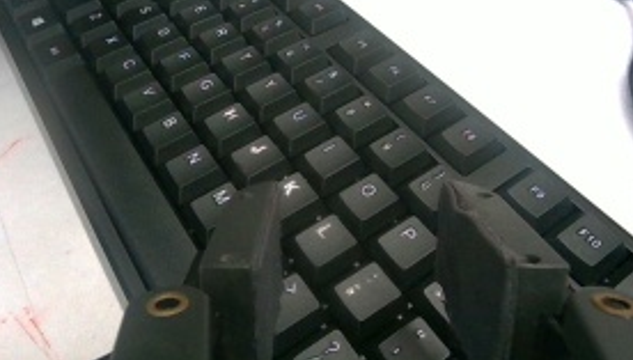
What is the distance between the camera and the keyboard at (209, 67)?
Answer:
It's 0.194 m away.
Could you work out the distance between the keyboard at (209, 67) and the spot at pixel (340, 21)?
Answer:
The distance is about 0.056 m.
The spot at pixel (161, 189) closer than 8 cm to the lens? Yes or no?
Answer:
No
